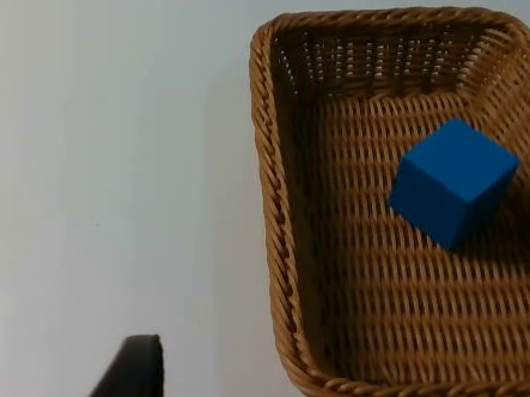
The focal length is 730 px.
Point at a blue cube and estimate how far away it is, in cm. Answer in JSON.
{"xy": [452, 177], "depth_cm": 43.2}
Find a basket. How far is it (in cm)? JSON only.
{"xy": [397, 327], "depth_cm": 43.0}
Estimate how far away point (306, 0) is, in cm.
65.5
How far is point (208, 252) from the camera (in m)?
0.48
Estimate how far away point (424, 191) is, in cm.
44.6
